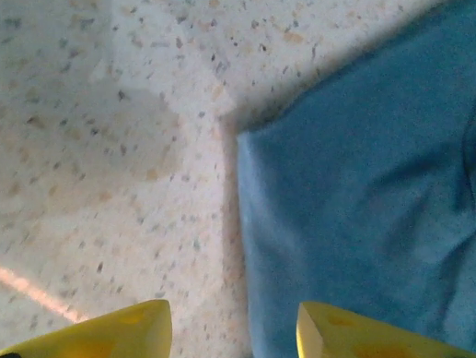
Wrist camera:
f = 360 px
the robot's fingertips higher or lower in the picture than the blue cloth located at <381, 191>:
Lower.
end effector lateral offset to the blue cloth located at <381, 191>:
6.8 cm right.
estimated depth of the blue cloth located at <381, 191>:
16.6 cm.
